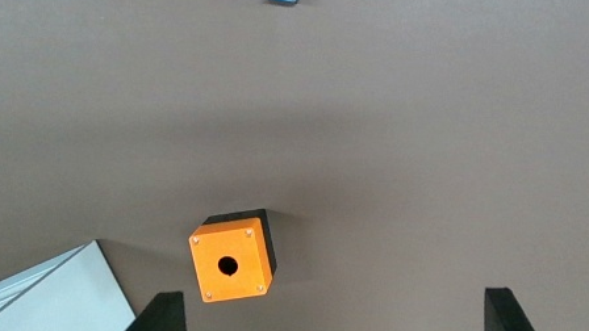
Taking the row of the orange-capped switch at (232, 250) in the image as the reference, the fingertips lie below it.
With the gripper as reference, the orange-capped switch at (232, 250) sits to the left.
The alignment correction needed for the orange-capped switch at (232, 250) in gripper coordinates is 13.2 cm left and 13.0 cm down.
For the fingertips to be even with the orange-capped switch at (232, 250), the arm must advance 37.0 cm.
